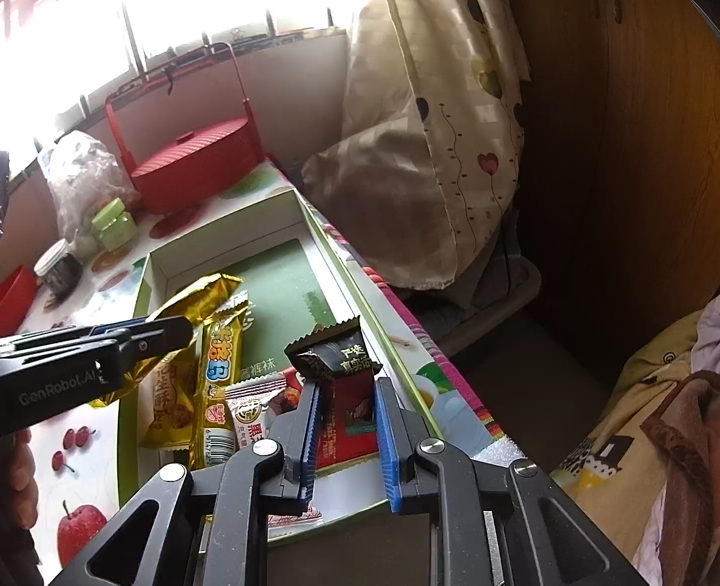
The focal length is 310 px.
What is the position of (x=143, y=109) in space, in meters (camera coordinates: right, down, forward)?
(-0.406, -0.360, 0.401)

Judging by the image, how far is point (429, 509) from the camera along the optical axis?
6.4cm

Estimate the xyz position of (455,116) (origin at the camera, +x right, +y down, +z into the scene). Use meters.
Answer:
(0.164, -0.300, 0.442)

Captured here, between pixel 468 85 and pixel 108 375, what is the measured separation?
57.2 cm

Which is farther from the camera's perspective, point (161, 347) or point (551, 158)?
point (551, 158)

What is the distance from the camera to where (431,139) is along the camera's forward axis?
464 millimetres

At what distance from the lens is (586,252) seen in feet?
1.97

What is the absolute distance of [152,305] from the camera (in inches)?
7.97

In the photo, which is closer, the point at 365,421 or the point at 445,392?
the point at 365,421

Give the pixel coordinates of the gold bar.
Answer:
(195, 297)

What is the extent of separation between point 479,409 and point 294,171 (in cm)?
62.4

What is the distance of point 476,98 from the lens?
0.41 m

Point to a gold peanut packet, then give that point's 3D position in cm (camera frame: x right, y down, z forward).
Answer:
(171,408), at (-10.2, 6.2, 13.5)

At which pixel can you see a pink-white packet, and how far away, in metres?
(256, 408), 0.125 metres

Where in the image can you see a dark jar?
(59, 268)

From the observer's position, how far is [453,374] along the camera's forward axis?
15.9 cm

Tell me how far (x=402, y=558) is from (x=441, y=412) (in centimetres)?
7.4

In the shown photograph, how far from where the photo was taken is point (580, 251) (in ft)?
2.01

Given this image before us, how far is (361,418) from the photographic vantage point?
11.2 cm

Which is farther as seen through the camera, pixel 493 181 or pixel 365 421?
pixel 493 181

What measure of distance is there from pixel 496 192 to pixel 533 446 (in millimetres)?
611

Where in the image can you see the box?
(325,263)
